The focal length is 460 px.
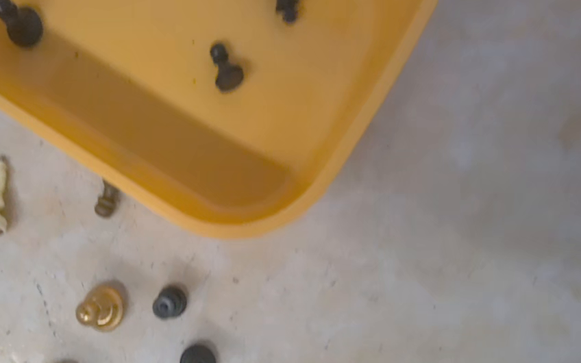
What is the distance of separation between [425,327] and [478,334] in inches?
1.02

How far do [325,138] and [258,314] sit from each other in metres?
0.10

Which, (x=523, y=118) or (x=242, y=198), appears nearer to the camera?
(x=242, y=198)

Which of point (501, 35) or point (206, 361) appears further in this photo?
point (501, 35)

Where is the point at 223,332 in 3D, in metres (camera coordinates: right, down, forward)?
(-0.038, 0.081, 0.255)

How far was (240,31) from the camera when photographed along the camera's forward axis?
27.5cm

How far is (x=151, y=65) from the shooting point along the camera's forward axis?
26.9cm

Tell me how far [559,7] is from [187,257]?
0.22 m

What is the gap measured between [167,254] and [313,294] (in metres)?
0.09

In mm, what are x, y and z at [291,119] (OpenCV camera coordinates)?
(-2, -30, 271)

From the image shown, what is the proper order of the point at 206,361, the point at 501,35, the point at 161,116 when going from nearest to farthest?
the point at 206,361
the point at 161,116
the point at 501,35

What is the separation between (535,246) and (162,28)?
8.89 inches

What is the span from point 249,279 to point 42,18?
0.19 meters

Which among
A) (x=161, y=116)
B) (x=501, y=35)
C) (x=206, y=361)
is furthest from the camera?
(x=501, y=35)

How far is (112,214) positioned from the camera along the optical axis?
255mm

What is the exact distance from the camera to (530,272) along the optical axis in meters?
0.27

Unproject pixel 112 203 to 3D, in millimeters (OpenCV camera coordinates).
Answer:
(-101, 11, 252)

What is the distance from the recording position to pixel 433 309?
0.874 ft

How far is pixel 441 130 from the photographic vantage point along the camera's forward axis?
0.28 metres

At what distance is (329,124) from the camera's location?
0.888 feet

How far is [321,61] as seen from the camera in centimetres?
27.6

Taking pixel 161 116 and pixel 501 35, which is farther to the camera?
pixel 501 35

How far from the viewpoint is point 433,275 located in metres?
0.27
